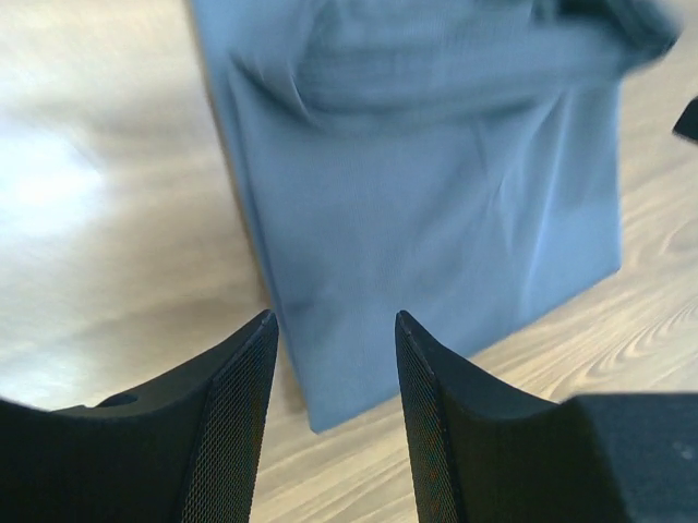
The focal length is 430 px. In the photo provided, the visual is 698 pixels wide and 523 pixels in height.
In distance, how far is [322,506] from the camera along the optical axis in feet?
0.723

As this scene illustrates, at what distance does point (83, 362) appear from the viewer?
0.157m

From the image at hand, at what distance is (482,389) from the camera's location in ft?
0.260

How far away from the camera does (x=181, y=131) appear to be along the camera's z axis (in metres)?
0.154

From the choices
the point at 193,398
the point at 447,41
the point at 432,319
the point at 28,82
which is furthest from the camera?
the point at 432,319

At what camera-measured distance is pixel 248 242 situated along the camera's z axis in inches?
6.83

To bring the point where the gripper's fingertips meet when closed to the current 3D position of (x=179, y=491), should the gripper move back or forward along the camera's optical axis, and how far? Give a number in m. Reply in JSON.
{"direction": "back", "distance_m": 0.082}

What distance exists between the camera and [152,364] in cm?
16.8

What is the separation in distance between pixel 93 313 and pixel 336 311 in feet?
0.320

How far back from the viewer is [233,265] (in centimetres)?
17.3

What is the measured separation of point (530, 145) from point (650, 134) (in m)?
0.102

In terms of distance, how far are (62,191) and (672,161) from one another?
0.342m

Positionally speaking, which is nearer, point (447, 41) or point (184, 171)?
point (184, 171)

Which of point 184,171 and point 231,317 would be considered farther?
point 231,317

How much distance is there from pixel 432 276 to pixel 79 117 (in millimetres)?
162

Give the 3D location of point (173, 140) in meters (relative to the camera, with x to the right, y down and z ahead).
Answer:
(-0.064, -0.046, 0.154)

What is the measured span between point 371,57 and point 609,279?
0.214m

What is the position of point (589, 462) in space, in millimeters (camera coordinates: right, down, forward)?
(19, 15, 33)

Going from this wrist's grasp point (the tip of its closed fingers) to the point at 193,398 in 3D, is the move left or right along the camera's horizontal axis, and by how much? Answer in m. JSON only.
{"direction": "left", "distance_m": 0.022}

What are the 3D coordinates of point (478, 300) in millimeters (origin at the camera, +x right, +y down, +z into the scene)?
(69, 18, 234)

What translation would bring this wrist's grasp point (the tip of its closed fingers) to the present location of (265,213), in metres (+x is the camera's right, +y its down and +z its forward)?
(-0.029, -0.041, 0.024)

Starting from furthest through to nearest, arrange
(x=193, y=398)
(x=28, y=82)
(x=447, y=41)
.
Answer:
(x=447, y=41)
(x=28, y=82)
(x=193, y=398)

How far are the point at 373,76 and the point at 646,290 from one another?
0.832 feet

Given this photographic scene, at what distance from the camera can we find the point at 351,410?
214 mm

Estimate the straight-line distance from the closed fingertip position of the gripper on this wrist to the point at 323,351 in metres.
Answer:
0.055

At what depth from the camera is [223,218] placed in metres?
0.167

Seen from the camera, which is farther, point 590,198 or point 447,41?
point 590,198
